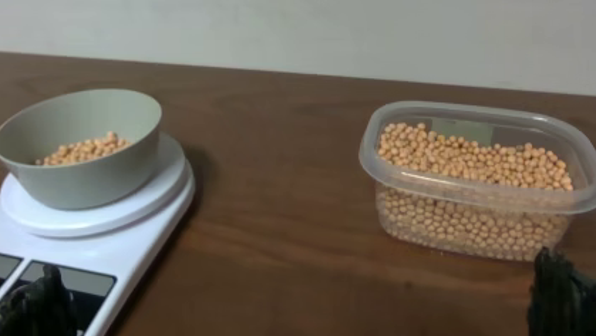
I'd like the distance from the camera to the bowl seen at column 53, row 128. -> 37.9cm
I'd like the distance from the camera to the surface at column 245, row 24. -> 61.5cm
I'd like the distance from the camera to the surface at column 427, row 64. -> 59.9cm
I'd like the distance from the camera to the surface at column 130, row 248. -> 31.9cm
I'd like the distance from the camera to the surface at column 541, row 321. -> 8.8cm
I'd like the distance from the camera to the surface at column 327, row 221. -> 37.7cm
